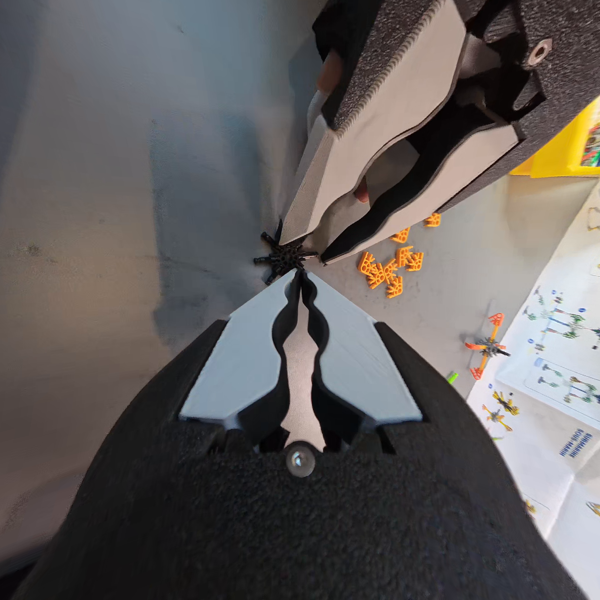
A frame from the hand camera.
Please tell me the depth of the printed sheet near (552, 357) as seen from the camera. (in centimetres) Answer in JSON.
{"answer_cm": 32.6}
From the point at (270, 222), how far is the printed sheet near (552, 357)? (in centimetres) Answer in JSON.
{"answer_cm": 40.7}
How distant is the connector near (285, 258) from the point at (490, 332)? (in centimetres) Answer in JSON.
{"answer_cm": 29.2}
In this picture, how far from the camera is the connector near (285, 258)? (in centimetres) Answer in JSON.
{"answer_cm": 15.0}
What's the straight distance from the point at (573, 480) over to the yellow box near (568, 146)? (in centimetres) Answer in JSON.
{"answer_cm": 36.1}
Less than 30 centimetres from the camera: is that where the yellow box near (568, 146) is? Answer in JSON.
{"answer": true}
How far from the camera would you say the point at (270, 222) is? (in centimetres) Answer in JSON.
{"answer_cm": 14.2}
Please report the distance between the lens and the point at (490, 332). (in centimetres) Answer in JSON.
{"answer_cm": 30.5}
